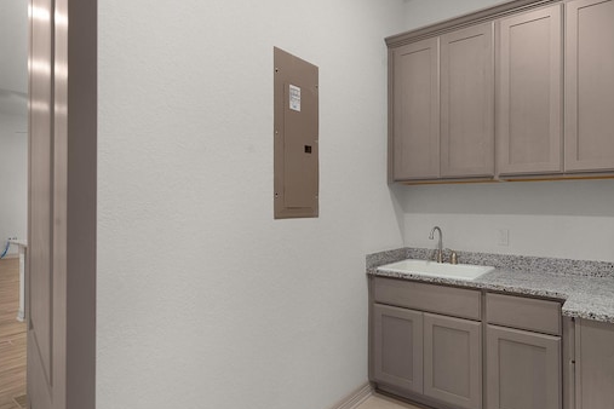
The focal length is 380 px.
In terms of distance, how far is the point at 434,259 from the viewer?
3.02m

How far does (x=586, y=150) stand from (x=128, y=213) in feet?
7.92

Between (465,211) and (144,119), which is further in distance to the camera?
(465,211)

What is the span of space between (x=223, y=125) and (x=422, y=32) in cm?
184

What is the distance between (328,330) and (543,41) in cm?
219

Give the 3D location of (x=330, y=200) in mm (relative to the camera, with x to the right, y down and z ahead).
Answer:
(141, -28, 2366)

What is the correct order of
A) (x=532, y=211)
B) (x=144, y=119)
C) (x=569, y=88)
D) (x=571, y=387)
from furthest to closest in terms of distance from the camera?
1. (x=532, y=211)
2. (x=569, y=88)
3. (x=571, y=387)
4. (x=144, y=119)

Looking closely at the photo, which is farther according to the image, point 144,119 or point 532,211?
point 532,211

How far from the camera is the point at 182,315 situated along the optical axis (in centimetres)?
152

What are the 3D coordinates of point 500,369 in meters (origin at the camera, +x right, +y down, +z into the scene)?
(1.11, 0.94, 2.21)

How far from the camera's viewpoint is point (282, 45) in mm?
2003

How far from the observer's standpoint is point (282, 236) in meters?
2.03

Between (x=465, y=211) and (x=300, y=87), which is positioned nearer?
(x=300, y=87)

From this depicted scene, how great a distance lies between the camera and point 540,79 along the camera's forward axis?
2.32 meters

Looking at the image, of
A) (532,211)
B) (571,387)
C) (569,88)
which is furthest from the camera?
(532,211)

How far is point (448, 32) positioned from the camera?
2644 mm

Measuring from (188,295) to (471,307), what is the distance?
1.68 m

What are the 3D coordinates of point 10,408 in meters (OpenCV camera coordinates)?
(-1.97, 1.35, 2.51)

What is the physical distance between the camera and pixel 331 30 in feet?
7.74

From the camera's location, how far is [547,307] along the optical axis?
2.06 metres

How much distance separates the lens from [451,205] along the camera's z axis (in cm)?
300

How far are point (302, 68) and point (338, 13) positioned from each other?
1.90 feet

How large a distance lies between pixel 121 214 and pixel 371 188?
1.83m
